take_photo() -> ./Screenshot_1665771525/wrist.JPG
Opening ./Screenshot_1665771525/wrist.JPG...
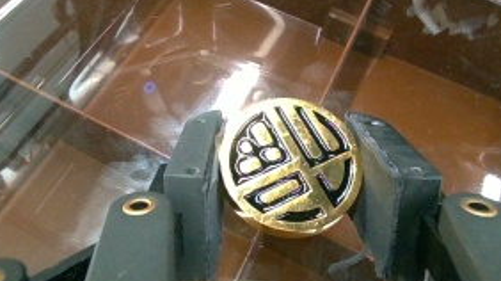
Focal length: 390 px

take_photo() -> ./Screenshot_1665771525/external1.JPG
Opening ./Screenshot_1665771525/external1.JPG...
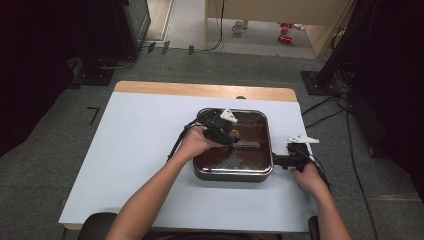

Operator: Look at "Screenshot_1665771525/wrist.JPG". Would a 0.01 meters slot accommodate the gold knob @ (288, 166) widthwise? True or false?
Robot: False.
